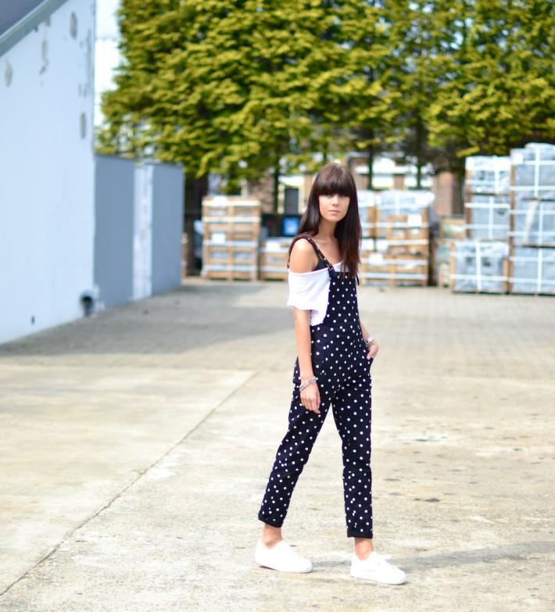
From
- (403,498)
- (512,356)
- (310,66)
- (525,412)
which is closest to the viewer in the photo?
(403,498)

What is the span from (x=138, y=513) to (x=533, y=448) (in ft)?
10.3

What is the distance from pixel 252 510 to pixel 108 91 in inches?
1083

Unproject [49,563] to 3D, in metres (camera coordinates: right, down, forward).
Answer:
(-0.95, 1.08, 5.50)

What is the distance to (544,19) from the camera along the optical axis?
28.9m

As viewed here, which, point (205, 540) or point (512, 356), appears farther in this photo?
point (512, 356)

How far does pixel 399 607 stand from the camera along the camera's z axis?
16.2 feet

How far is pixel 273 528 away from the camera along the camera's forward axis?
548cm

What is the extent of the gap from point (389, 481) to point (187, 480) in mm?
1128

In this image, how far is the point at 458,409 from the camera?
1023cm

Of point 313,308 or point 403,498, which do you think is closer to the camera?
point 313,308

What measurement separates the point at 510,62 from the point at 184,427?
71.5 feet

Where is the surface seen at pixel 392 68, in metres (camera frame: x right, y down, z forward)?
(2.64, -5.48, 30.34)

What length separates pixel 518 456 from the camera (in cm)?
821

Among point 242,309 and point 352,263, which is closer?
point 352,263

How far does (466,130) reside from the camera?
97.3ft

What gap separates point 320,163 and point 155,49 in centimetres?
479

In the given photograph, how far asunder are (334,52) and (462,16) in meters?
2.98

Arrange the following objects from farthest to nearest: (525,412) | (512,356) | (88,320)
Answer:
(88,320), (512,356), (525,412)

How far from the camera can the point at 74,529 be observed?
6.11 metres

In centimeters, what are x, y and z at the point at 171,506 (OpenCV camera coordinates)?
(-53, 101, 664)

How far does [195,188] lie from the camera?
107ft

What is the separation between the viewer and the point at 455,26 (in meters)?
29.7
